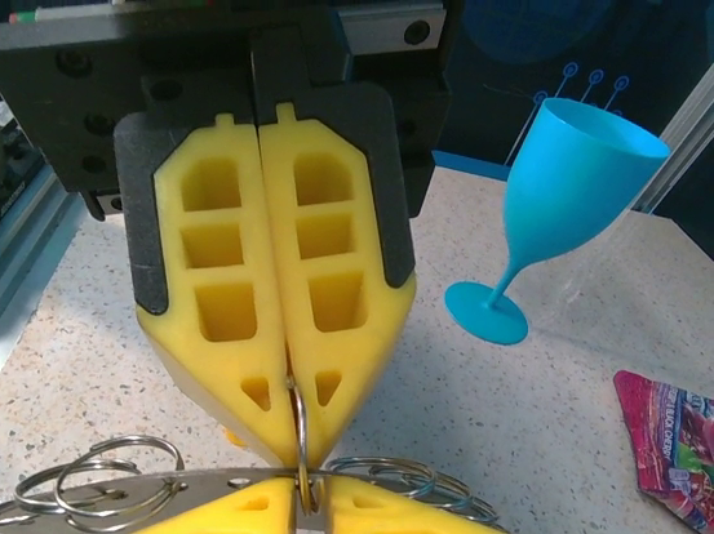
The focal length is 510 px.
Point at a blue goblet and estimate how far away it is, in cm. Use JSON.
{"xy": [586, 160], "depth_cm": 29.8}
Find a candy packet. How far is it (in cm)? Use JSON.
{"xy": [669, 419], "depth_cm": 34.2}
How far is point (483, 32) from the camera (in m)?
0.598
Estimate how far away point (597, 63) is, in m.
0.624
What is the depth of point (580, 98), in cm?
65.2
